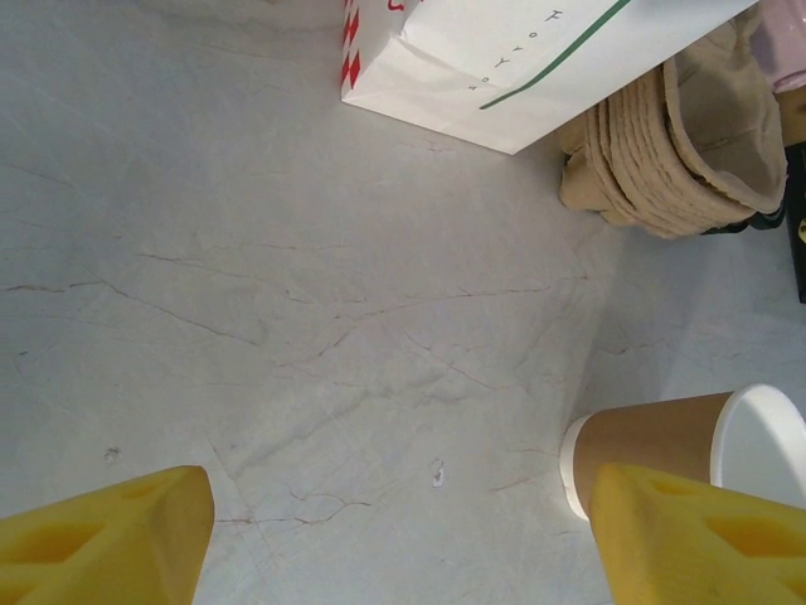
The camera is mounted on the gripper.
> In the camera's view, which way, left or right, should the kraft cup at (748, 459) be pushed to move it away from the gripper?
right
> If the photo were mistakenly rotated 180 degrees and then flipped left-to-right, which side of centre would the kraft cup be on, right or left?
right
